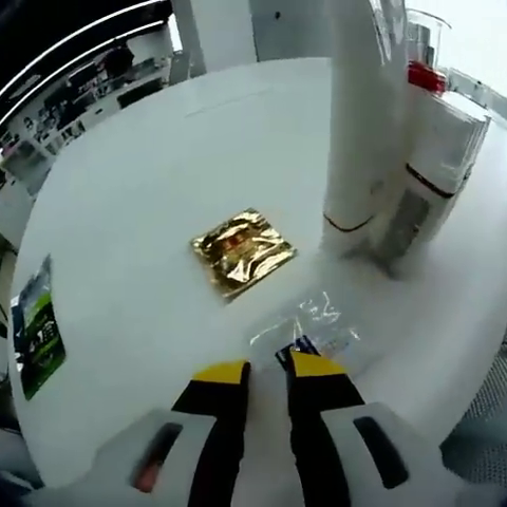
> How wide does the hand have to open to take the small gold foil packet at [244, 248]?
5.9 centimeters
